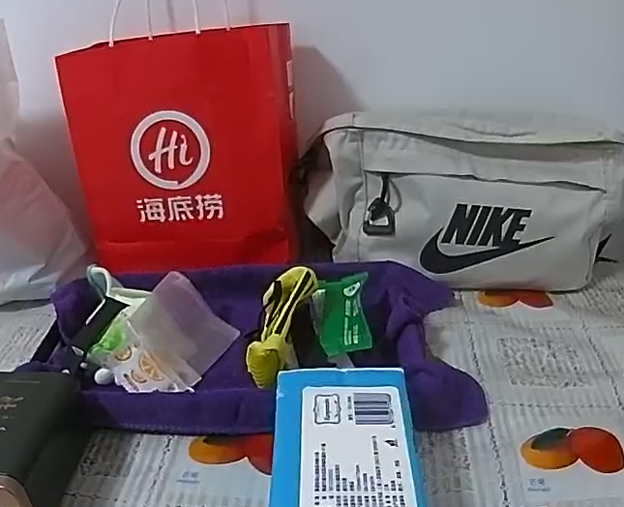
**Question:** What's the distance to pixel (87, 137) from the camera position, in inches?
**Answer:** 23.6 in

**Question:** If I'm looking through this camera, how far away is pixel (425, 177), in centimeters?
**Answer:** 59.1 cm

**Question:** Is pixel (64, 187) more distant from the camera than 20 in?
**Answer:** Yes

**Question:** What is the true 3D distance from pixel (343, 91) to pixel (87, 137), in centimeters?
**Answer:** 30.0 cm

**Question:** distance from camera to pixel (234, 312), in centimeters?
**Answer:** 58.9 cm

